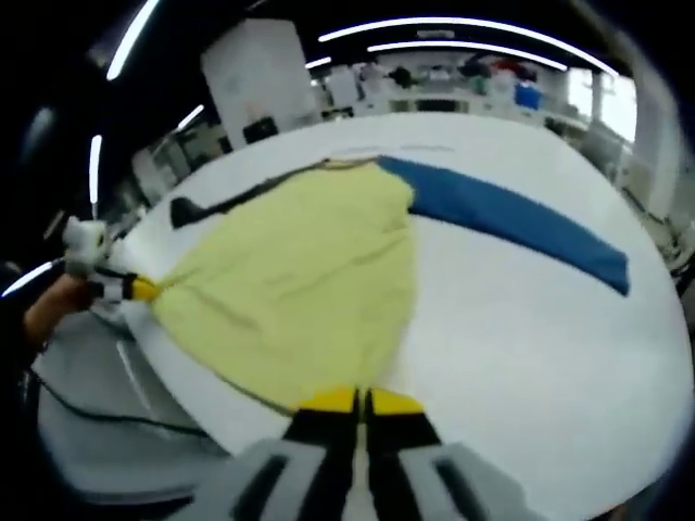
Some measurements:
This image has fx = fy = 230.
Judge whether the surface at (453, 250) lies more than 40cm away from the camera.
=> no
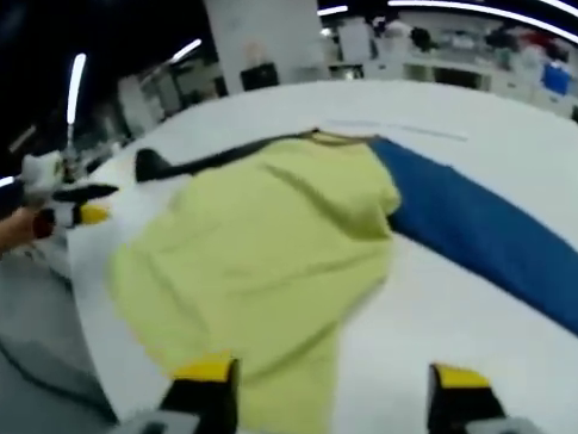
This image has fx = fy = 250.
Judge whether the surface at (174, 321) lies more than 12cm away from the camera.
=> yes
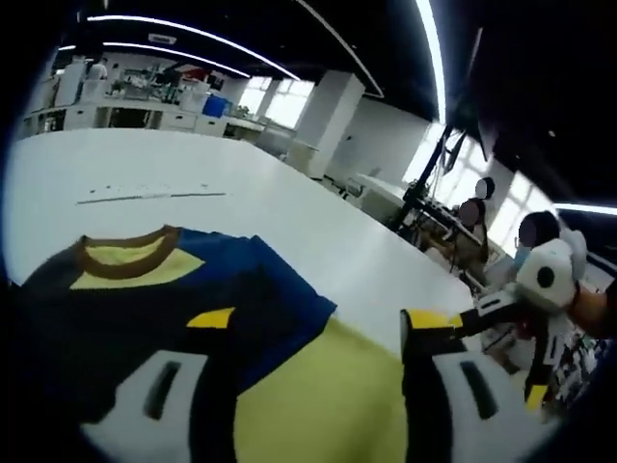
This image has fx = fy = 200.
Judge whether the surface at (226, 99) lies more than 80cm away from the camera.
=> yes
